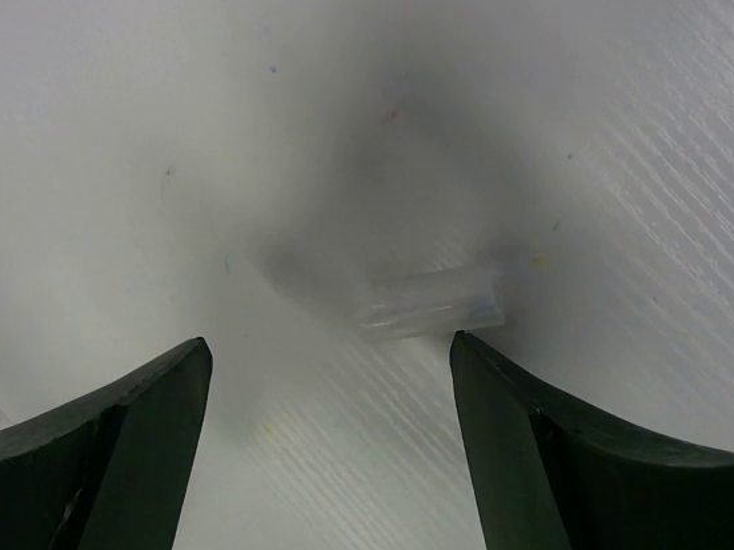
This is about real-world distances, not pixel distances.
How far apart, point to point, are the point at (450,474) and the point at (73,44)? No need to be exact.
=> 190 millimetres
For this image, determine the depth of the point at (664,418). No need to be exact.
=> 135 millimetres
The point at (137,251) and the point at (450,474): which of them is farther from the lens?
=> The point at (137,251)
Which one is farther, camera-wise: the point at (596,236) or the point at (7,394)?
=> The point at (7,394)
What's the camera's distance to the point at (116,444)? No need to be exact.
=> 87 millimetres
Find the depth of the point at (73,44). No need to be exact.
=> 174 millimetres
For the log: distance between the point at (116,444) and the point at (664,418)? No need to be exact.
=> 127 millimetres
